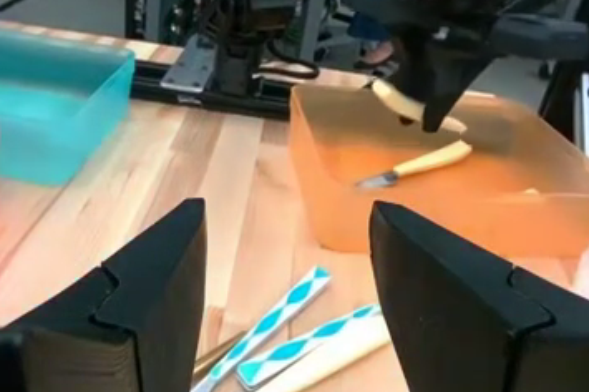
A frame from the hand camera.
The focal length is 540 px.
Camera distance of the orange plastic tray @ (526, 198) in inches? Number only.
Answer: 16.1
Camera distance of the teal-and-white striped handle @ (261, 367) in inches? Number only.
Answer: 12.2
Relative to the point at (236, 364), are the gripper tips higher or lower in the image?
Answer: higher
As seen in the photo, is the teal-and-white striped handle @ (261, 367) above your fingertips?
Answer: no
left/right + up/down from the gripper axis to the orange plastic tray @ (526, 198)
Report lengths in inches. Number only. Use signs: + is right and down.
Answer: +8.2, +5.3
